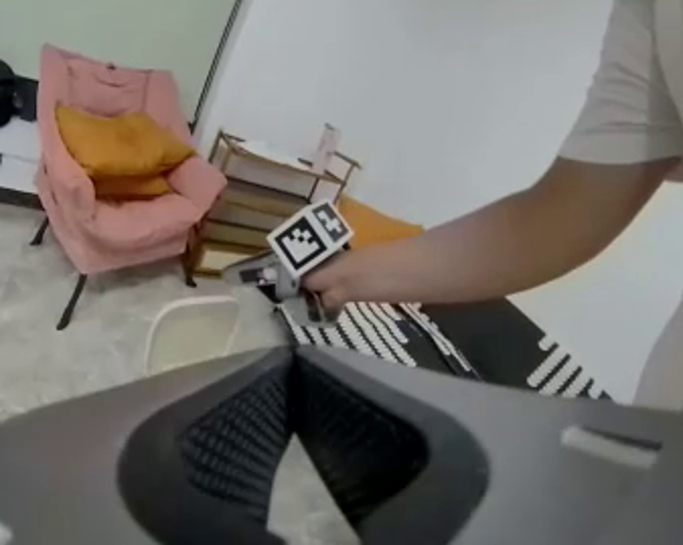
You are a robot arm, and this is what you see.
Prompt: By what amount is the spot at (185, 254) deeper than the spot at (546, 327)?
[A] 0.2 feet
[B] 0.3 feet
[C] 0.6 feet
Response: [C]

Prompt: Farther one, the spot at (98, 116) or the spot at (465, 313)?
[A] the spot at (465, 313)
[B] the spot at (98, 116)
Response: [A]

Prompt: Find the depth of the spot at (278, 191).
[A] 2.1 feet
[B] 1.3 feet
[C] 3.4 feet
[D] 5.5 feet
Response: [D]

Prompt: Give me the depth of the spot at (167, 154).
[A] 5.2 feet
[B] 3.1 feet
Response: [B]

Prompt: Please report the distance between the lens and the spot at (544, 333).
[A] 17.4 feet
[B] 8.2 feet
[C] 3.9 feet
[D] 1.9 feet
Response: [C]

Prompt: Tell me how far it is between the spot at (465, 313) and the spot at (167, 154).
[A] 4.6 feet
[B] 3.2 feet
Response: [A]

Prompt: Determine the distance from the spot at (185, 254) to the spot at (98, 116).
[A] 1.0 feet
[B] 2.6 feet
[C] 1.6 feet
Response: [B]

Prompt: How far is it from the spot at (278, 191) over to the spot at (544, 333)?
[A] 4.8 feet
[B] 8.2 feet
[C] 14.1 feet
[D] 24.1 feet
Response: [A]

